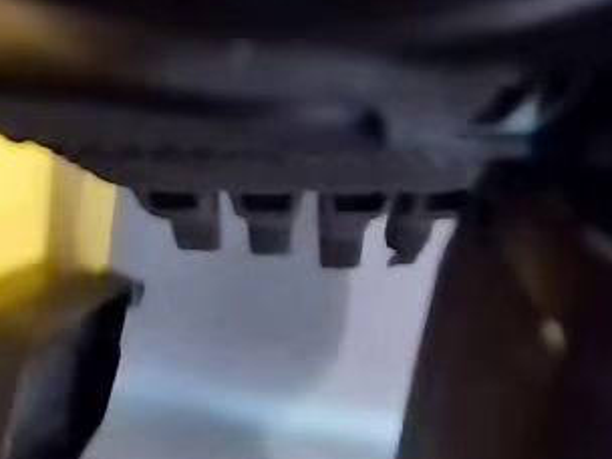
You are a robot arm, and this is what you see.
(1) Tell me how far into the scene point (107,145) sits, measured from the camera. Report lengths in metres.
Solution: 0.06 metres
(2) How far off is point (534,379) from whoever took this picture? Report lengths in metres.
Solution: 0.05 metres
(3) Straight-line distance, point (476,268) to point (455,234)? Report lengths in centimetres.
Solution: 1 centimetre
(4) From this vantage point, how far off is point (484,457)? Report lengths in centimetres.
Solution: 5 centimetres
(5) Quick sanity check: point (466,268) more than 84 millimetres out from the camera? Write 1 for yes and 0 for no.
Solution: 0
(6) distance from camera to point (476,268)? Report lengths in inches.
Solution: 2 inches
